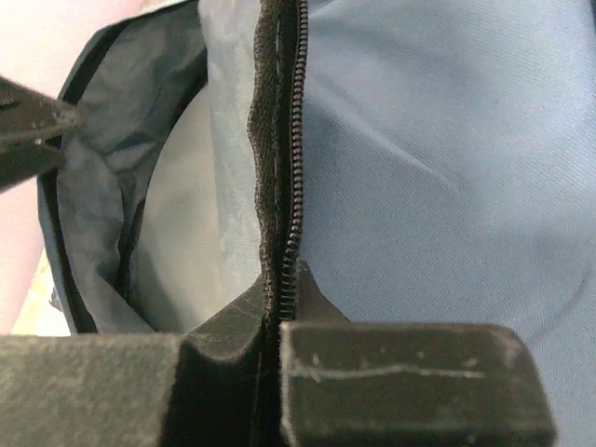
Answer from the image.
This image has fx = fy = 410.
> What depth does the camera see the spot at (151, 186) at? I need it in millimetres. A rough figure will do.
It's roughly 341mm from the lens.
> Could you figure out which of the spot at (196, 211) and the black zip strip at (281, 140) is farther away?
The more distant is the spot at (196, 211).
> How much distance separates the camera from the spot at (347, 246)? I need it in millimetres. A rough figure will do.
I'd estimate 182mm.
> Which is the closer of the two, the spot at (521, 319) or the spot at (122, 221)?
The spot at (521, 319) is nearer the lens.
